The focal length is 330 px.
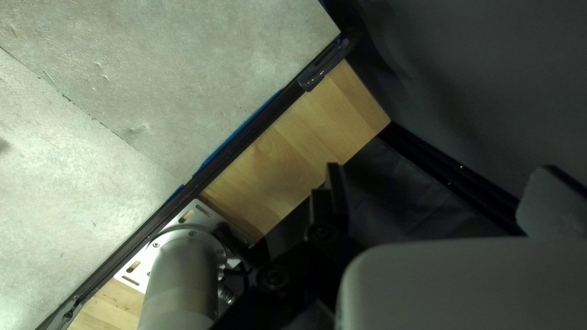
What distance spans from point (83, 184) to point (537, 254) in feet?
1.648

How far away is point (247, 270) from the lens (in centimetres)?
52.6

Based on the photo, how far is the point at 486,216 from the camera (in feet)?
1.684

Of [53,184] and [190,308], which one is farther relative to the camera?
[53,184]

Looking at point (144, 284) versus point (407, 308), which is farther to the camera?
point (144, 284)

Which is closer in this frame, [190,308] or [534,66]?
[534,66]

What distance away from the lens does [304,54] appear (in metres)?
0.437

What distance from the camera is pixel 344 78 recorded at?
1.534 feet

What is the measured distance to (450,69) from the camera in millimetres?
421

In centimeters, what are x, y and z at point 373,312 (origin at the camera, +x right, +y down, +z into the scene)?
(1.6, 3.0, 6.7)

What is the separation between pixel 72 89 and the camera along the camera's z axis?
1.298ft

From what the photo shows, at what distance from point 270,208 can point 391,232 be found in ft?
0.835

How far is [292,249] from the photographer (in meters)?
0.109

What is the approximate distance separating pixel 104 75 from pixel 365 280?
1.405 feet

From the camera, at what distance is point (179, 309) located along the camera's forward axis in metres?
0.369

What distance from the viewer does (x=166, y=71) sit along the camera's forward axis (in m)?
0.410

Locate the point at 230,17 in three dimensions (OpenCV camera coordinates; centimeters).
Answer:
(-7.7, -18.3, 40.1)

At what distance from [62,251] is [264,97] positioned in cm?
36.9

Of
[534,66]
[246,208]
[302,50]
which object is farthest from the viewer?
[246,208]

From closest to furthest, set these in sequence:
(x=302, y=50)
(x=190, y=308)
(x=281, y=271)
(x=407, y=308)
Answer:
(x=407, y=308) → (x=281, y=271) → (x=190, y=308) → (x=302, y=50)

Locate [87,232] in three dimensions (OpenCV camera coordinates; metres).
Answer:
(-0.298, 0.096, 0.474)

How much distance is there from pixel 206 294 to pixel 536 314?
395 mm

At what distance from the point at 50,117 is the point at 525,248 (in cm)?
48.7
